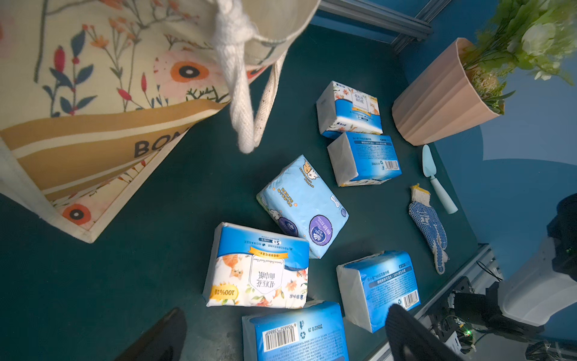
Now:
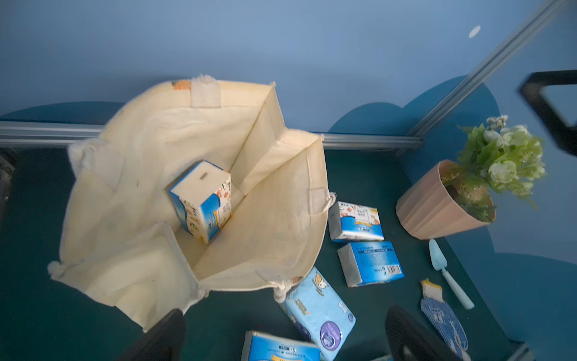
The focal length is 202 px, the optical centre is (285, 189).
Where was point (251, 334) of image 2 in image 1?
[222, 225]
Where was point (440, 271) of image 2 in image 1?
[429, 178]
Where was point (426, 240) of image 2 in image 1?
[420, 146]
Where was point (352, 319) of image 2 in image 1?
[345, 215]
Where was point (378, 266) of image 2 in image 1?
[376, 160]
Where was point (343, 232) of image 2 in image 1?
[338, 118]
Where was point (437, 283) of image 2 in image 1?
[426, 189]
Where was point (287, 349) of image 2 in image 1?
[269, 242]
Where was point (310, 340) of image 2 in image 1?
[297, 235]
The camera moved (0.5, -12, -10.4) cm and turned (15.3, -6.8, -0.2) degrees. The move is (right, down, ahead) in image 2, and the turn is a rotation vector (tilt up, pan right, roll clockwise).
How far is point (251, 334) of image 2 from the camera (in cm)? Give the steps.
Same point in image 1: (222, 225)
Lens distortion: small, but non-square pixels can throw off triangulation
Depth by eye ≈ 34.0 cm
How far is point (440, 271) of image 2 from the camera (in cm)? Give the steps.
Same point in image 1: (429, 178)
Lens distortion: small, but non-square pixels can throw off triangulation
Depth by eye ≈ 63.4 cm
